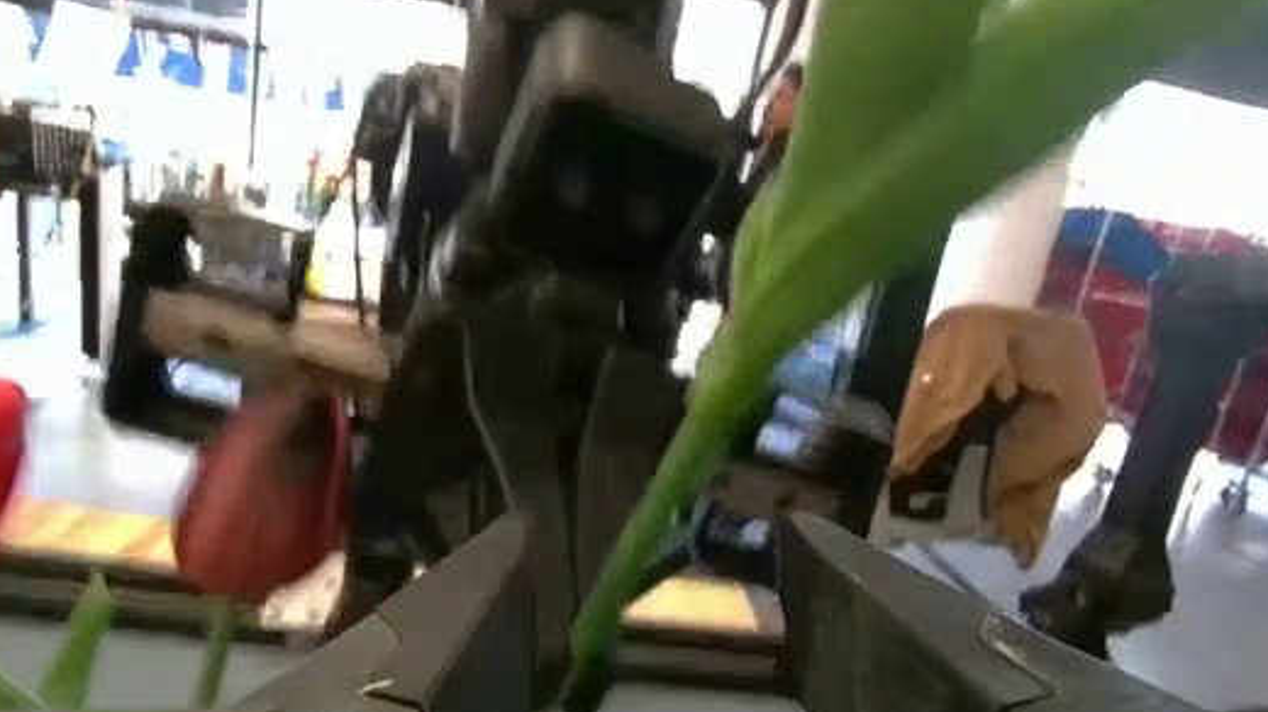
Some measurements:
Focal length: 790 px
Input: Give your best guess for how wide the red tulip at (x=262, y=515) is. [meters] Roughly is fine.
Output: 0.03
Input: What's the depth of the red tulip at (x=262, y=515) in this frame in meters? Roughly is fine.
Output: 0.16
